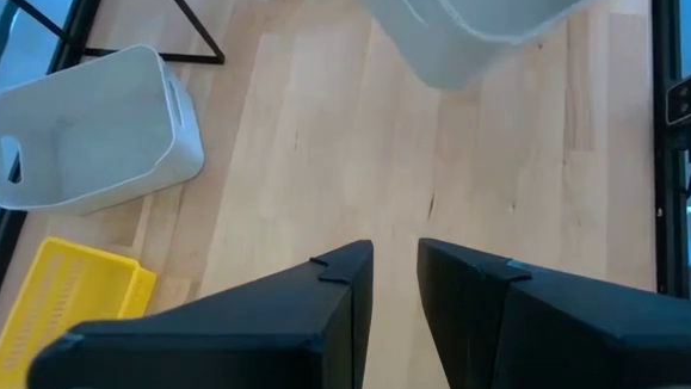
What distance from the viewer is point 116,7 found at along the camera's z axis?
1.839ft

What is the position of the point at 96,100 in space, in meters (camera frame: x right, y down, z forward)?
(-0.314, -0.118, 0.490)

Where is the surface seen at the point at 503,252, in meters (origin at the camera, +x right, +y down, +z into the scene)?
(0.173, 0.064, 0.419)

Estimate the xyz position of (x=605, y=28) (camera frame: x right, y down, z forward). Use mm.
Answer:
(327, -209, 472)

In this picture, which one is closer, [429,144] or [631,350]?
[631,350]

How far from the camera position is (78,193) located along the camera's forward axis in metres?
0.481

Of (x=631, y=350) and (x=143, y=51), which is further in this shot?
(x=143, y=51)

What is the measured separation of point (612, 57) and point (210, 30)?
1.700 feet

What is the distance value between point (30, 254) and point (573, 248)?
0.633 meters

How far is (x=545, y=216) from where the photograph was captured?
1.387 ft

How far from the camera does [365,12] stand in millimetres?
507

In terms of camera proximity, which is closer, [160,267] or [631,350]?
[631,350]

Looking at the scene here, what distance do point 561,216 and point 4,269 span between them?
25.85 inches

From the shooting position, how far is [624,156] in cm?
43.1

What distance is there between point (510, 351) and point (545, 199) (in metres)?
0.418

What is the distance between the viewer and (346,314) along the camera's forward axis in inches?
2.46

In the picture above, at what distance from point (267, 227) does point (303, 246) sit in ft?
0.157

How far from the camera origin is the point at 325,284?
0.066 m

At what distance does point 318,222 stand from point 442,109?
201 mm

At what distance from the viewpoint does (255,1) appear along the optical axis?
53.0cm

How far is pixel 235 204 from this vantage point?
0.460m
